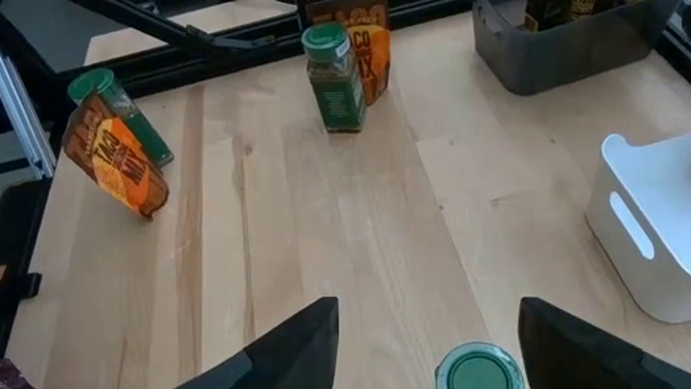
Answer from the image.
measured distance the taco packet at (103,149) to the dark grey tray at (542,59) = 43.5 cm
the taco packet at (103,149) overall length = 11.5 cm
